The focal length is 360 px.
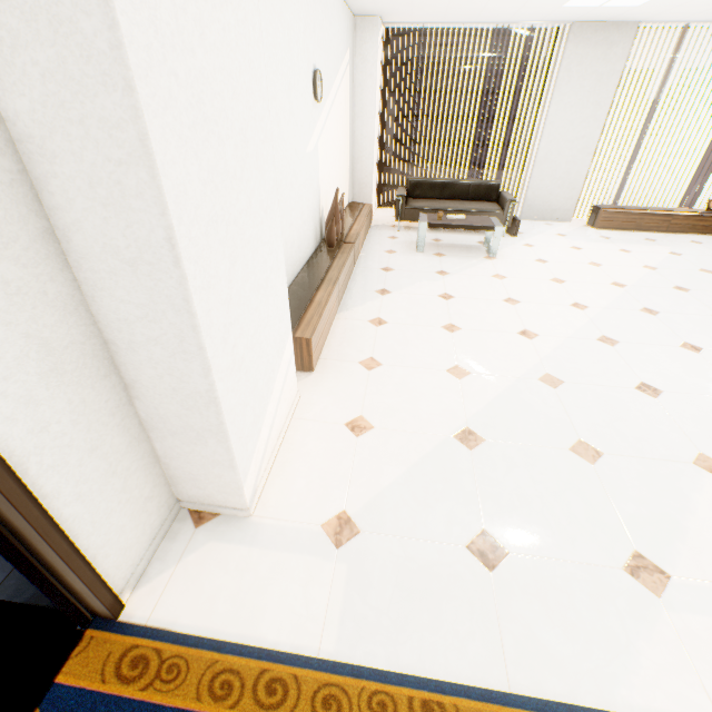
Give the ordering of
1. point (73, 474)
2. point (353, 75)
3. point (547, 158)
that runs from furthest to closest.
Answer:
1. point (547, 158)
2. point (353, 75)
3. point (73, 474)

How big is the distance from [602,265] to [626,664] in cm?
521

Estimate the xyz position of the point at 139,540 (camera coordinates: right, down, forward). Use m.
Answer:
(-1.01, 0.86, 1.66)

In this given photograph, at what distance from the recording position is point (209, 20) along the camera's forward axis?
116cm

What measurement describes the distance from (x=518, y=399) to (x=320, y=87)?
3880 mm

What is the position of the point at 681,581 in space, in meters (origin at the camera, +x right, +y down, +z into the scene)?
(1.55, 1.07, 1.69)

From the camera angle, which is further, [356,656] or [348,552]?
[348,552]

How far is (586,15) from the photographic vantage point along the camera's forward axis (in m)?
5.21

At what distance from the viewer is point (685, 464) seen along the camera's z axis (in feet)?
7.42

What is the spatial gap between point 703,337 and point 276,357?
4206 mm

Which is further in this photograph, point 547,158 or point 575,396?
point 547,158

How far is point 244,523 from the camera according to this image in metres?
1.89

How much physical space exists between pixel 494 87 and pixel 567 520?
212 ft

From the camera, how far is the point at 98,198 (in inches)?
41.1

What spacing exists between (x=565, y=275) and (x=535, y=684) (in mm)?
4737

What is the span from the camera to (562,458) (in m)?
2.28

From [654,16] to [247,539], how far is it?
8.39 metres

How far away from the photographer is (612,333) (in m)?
3.60

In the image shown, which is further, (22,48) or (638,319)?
(638,319)

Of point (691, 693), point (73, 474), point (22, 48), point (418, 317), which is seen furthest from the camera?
point (418, 317)

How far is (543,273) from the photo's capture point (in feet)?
16.1

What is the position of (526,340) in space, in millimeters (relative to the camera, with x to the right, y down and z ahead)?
(1655, -146, 3451)

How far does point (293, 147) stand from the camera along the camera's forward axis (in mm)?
3291
